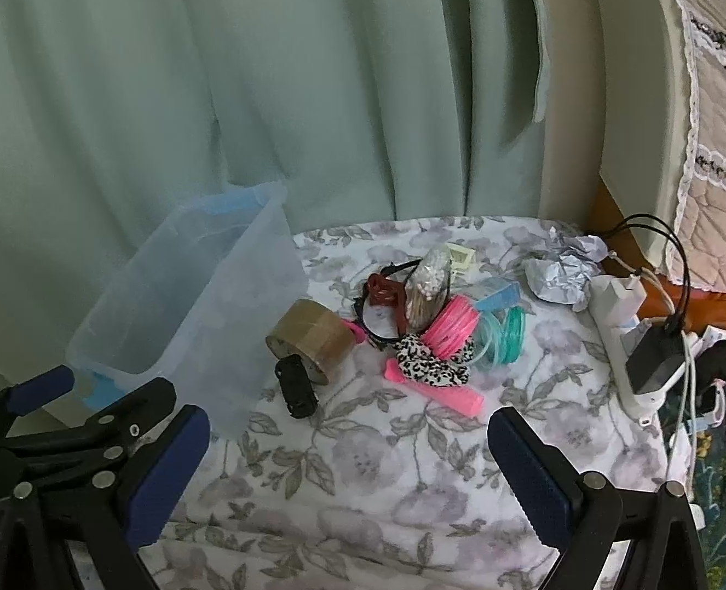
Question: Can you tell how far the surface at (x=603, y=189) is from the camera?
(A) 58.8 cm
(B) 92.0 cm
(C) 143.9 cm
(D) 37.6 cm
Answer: (D) 37.6 cm

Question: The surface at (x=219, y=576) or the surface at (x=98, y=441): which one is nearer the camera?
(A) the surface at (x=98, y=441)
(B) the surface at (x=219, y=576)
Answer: (A) the surface at (x=98, y=441)

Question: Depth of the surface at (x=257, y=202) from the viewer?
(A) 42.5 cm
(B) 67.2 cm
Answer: (A) 42.5 cm

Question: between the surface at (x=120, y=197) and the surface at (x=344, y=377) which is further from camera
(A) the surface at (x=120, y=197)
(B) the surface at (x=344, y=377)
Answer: (A) the surface at (x=120, y=197)

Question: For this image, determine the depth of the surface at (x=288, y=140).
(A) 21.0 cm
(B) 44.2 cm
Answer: (B) 44.2 cm

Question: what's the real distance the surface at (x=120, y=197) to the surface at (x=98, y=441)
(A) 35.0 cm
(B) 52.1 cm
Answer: (B) 52.1 cm

